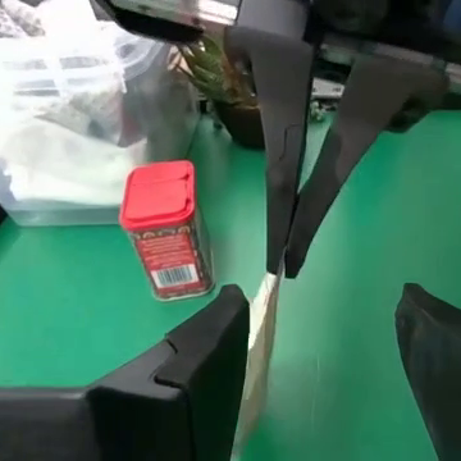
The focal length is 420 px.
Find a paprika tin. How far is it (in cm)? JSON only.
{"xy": [160, 219], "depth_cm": 27.0}
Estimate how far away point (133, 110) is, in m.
0.315
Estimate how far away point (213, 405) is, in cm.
7.0
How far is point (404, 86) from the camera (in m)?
0.123
